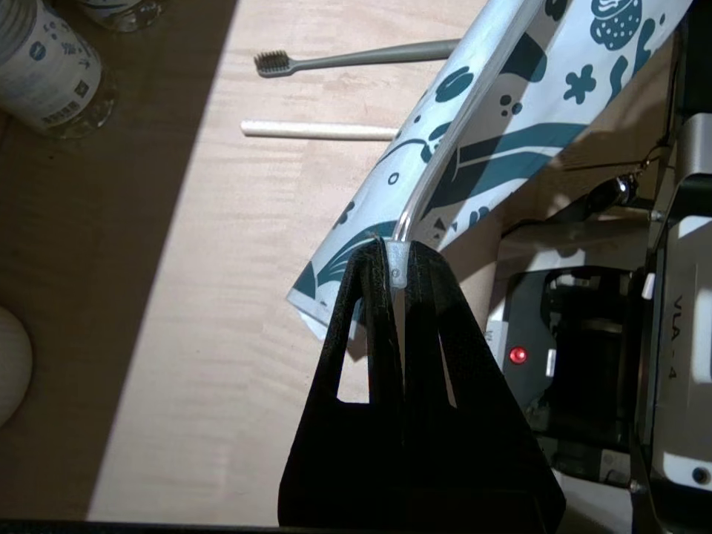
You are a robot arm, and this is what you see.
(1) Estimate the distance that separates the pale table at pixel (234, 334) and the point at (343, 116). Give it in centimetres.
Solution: ~15.7 cm
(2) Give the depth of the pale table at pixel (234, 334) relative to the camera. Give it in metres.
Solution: It's roughly 0.296 m from the lens.
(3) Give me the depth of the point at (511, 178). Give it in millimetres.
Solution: The depth is 178 mm.
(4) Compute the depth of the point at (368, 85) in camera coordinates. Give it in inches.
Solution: Depth: 12.7 in.
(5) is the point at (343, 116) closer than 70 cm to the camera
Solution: Yes
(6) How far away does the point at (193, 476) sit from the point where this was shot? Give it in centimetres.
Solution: The camera is 27.9 cm from the point at (193, 476).
